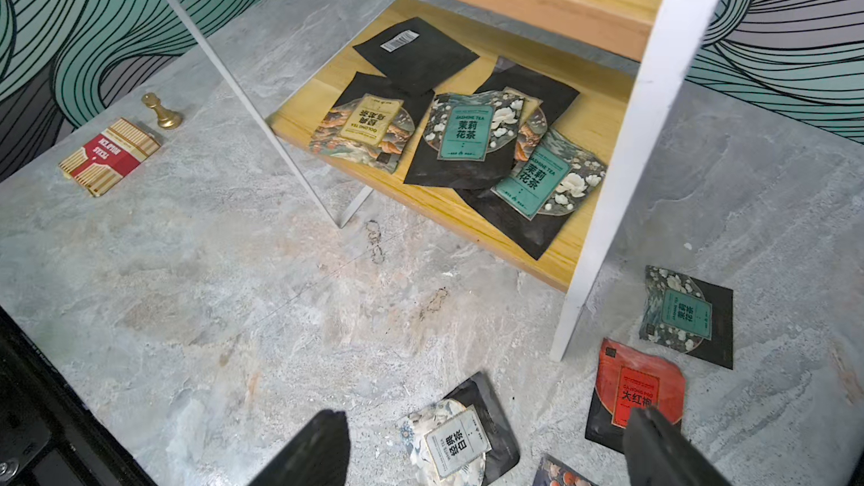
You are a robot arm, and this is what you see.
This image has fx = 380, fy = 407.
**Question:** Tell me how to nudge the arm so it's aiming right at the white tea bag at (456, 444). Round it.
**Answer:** 2 centimetres to the left / 24 centimetres down

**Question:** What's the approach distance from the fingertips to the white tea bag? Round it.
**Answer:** 16 centimetres

